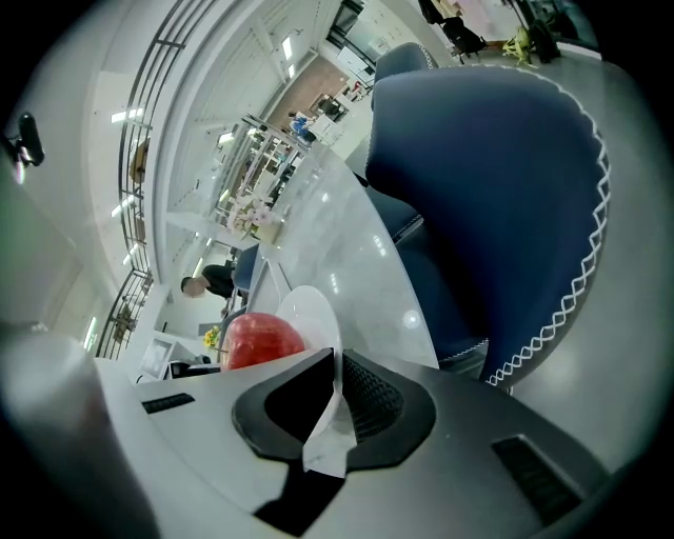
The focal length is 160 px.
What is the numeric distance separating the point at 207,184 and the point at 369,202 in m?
2.95

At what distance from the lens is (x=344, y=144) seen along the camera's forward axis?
10.375 ft

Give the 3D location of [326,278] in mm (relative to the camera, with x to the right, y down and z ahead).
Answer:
(-18, 9, 240)

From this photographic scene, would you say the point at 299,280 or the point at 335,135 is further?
the point at 335,135

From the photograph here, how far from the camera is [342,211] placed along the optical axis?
10.21 inches

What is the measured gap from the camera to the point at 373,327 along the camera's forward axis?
155 millimetres

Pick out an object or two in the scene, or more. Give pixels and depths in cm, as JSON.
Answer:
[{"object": "apple", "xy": [259, 339], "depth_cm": 11.8}]

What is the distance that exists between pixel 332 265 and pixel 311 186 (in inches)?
13.20

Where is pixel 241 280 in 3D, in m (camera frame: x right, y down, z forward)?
(-0.553, 0.047, 0.825)

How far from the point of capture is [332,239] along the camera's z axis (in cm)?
26.0

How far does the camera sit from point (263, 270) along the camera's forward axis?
0.46 metres

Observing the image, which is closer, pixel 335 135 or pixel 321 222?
pixel 321 222

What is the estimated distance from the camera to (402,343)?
12.7 cm

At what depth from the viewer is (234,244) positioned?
2727 millimetres

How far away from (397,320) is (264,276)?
1.429 feet

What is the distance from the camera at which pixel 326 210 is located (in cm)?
30.8

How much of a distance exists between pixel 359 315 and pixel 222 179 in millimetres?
3351

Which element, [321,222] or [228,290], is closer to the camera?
[321,222]
